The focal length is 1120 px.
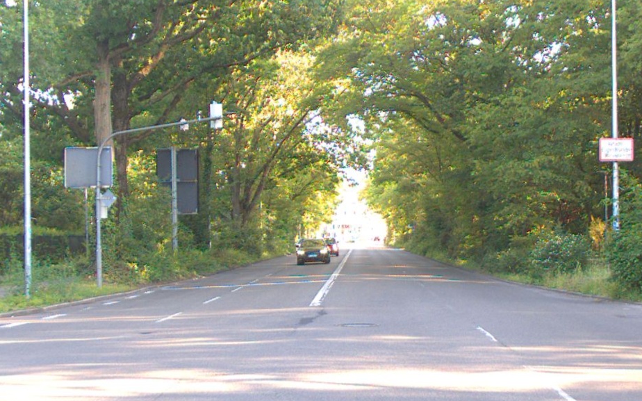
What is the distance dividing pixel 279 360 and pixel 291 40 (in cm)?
3237

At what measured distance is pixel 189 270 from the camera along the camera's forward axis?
49.3 metres

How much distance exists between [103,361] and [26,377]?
1.70 metres

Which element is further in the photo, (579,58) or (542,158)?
(579,58)

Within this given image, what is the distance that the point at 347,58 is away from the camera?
58059 millimetres

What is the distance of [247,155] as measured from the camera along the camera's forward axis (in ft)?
258

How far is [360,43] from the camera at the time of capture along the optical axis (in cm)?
5427

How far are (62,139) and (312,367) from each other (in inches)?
1231

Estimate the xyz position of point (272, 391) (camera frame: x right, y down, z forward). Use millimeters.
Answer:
(-511, 1893, 11661)

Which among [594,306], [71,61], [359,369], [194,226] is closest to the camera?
[359,369]

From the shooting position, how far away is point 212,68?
44636mm

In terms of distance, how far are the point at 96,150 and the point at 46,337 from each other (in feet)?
59.4

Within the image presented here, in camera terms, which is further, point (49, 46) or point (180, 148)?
point (180, 148)

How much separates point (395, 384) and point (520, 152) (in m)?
31.9

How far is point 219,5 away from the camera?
46012 mm

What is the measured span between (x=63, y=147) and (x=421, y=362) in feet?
102

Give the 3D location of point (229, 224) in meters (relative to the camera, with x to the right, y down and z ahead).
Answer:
(-5.76, 1.43, 71.52)

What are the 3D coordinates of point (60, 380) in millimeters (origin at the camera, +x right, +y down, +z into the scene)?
(-3057, 2015, 13309)

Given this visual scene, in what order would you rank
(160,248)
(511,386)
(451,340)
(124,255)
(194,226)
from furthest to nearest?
(194,226), (160,248), (124,255), (451,340), (511,386)

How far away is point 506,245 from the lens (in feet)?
153

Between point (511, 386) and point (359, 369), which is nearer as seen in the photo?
point (511, 386)

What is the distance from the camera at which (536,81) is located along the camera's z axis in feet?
144

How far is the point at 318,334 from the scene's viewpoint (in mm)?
17801
